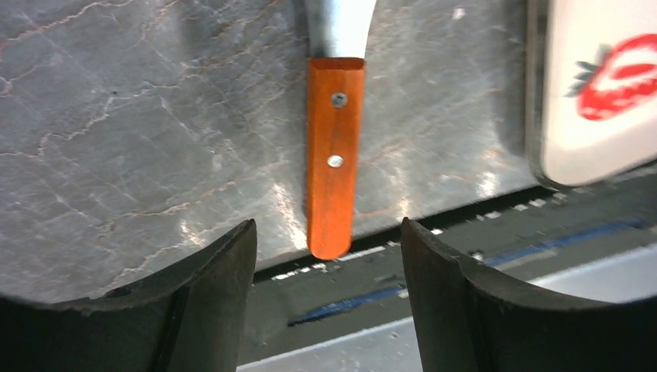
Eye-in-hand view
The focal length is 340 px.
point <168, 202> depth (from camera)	176 mm.
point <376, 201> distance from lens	204 mm.
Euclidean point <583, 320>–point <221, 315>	90 mm.
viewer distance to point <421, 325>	116 mm.
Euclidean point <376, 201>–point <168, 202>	116 mm.
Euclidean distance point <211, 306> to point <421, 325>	70 mm.
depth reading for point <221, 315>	101 mm.
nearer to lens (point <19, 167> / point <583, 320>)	Point <583, 320>.
